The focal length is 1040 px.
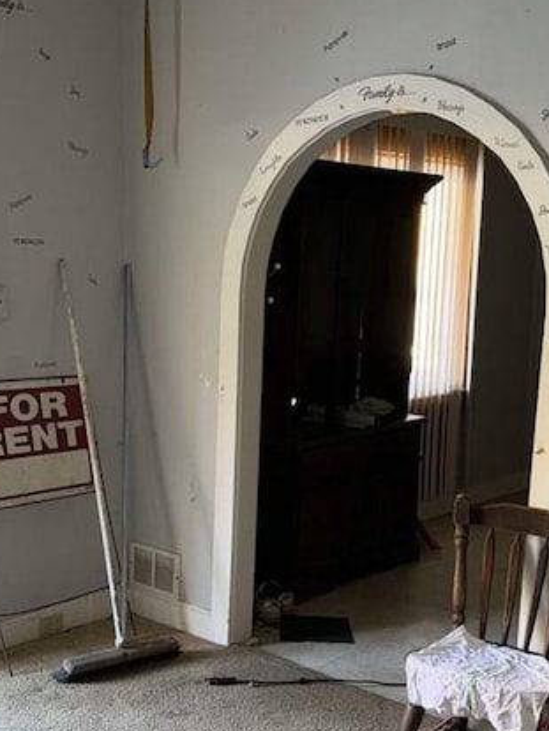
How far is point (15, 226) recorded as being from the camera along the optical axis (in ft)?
12.2

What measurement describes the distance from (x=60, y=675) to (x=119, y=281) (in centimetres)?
152

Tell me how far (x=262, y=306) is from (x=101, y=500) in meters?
0.92

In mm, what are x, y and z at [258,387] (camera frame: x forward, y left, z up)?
(3852, 59, -86)

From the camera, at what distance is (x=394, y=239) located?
16.3 feet

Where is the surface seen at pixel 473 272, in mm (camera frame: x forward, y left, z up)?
(5894, -1110, 505)

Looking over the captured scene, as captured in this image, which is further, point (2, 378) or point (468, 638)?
point (2, 378)

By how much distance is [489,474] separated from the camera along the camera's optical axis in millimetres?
6302

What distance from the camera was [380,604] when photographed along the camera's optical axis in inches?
173

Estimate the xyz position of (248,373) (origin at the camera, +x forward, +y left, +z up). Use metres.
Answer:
(3.80, 0.10, -0.03)

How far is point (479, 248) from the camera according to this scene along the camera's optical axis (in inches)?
233

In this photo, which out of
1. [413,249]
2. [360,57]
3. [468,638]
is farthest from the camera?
[413,249]

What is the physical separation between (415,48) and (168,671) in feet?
7.25

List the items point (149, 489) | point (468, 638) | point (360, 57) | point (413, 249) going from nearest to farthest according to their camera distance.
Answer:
point (468, 638) → point (360, 57) → point (149, 489) → point (413, 249)

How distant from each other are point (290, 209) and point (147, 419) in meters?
1.06

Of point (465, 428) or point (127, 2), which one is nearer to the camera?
point (127, 2)

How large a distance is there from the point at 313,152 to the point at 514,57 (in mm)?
776

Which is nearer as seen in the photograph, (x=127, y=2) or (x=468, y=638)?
(x=468, y=638)

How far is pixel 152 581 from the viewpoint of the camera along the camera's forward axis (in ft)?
13.5

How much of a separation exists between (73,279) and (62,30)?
869mm

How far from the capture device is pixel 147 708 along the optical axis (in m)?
3.28

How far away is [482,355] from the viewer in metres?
6.10

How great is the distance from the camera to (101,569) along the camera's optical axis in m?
4.11
